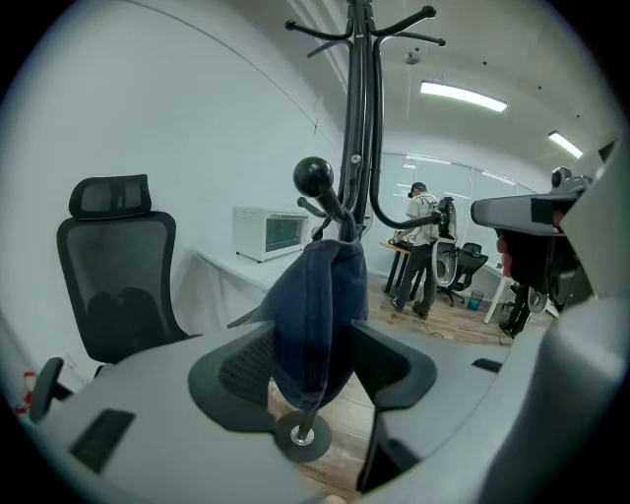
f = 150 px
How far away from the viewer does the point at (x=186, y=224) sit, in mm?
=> Roughly 722 millimeters from the viewpoint.
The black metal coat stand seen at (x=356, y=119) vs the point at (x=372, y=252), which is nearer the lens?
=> That's the black metal coat stand seen at (x=356, y=119).
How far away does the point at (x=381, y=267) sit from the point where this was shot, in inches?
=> I'd say 114.4 inches.
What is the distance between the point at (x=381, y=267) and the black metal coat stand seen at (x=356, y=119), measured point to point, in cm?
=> 309.8 centimeters
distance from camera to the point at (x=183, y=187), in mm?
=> It's roughly 650 millimeters from the lens.
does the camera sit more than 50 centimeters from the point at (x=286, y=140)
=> yes
